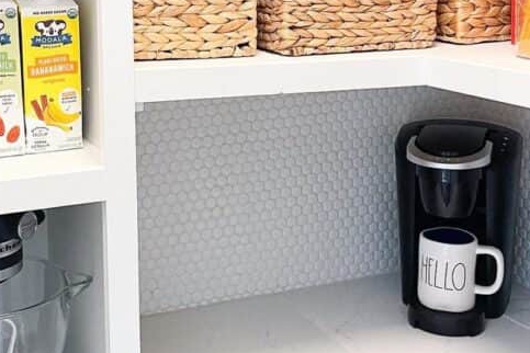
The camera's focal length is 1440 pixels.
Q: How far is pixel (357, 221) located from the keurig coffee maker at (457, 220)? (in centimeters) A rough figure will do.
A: 22 centimeters
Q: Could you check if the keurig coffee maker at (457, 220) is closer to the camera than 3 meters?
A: yes
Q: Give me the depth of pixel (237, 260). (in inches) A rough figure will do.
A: 89 inches
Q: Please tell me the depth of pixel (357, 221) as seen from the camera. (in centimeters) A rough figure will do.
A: 233 centimeters
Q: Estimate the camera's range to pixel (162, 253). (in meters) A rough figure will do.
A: 2.19 meters
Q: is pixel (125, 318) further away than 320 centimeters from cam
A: no
